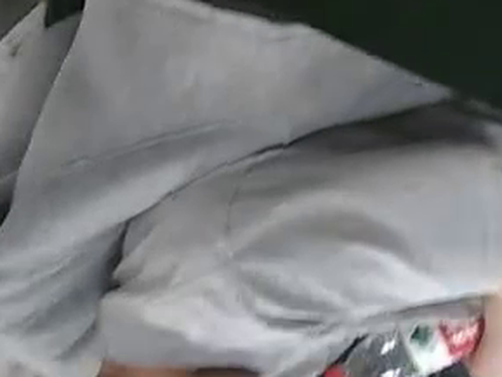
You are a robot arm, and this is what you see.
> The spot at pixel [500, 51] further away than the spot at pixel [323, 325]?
no
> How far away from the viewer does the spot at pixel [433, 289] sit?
554 millimeters
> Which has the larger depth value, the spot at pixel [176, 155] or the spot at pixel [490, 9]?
the spot at pixel [176, 155]
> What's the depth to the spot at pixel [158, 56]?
576 millimeters
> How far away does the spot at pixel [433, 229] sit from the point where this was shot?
548 millimeters
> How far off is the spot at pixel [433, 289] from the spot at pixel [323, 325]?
80 millimeters
